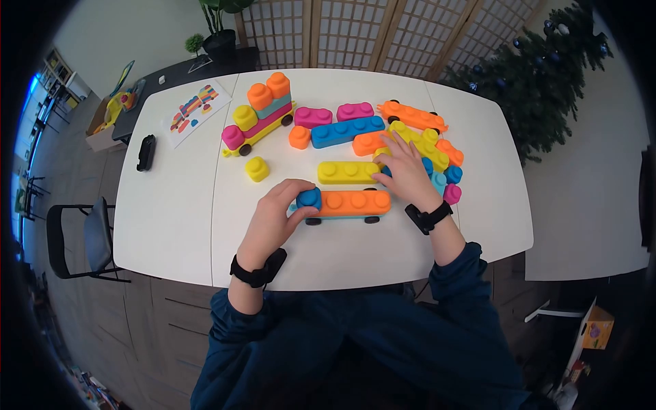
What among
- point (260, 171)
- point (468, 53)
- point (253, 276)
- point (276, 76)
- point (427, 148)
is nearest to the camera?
point (253, 276)

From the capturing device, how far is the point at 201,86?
0.485 meters

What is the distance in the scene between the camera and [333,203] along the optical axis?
38.0 cm

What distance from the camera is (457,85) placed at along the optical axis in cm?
96.4

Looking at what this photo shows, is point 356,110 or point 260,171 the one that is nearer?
point 260,171

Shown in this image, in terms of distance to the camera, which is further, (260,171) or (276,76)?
(260,171)

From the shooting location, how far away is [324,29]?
849 mm

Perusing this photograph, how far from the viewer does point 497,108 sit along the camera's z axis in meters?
0.593

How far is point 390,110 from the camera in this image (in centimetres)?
49.4

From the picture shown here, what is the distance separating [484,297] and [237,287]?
0.434 meters

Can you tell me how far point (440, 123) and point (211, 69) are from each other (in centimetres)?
113.2

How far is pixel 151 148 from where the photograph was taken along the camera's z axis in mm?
400

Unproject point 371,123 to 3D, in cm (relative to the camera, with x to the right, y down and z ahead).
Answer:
(8.8, -17.7, 46.5)

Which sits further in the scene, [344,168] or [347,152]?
[347,152]

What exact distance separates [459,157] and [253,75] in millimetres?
633

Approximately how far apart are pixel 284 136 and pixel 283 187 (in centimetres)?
20.8

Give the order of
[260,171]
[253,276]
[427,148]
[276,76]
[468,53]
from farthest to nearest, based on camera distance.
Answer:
[468,53] → [427,148] → [260,171] → [276,76] → [253,276]

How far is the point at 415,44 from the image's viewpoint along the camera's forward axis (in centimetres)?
90.4

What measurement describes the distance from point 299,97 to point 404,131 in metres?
0.276

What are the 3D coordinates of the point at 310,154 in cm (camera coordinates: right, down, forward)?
(-5.4, -10.2, 47.4)

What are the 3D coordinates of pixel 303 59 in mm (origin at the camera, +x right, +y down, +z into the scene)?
(-180, -834, 1049)

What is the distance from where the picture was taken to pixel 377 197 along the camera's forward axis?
0.387 metres

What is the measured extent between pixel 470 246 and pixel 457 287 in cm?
8.2
